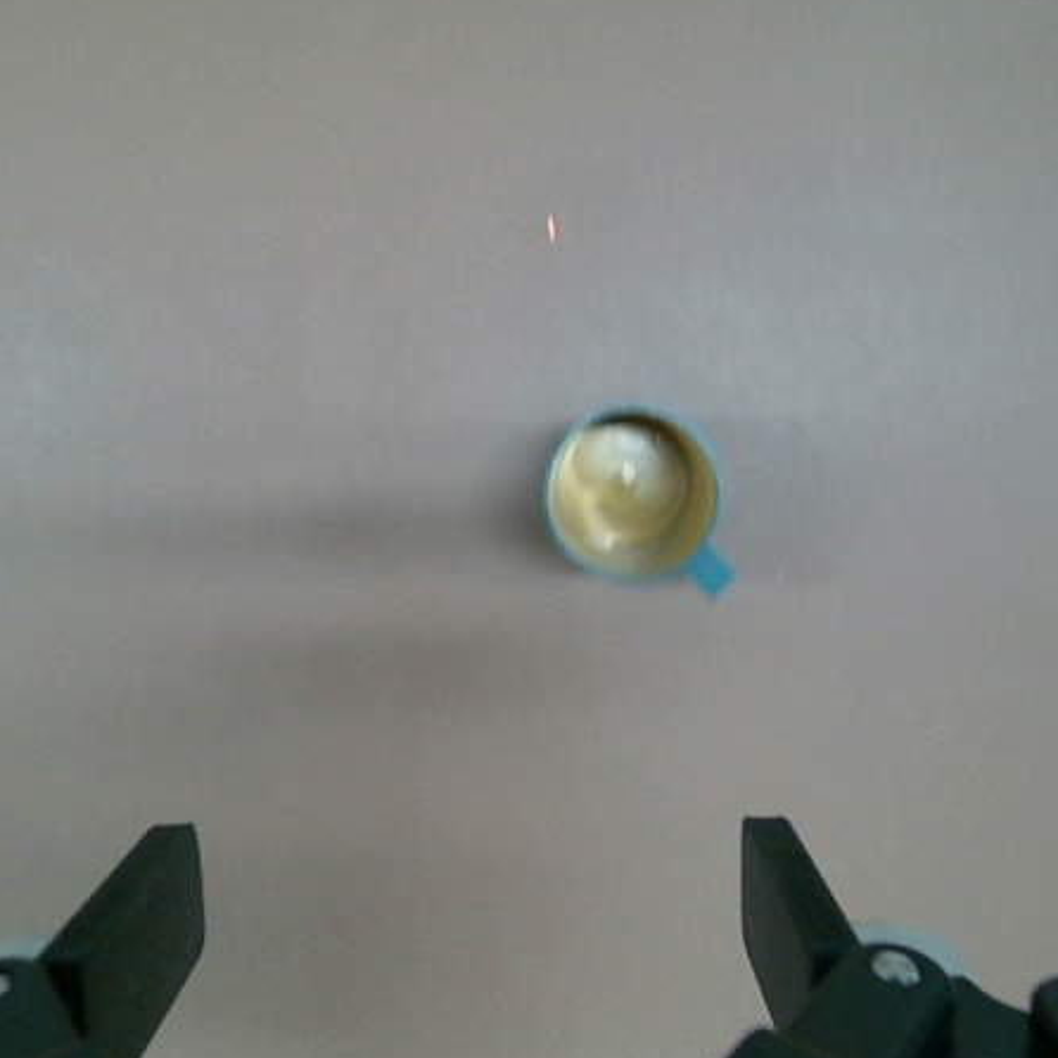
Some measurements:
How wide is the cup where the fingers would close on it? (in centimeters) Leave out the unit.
9.4
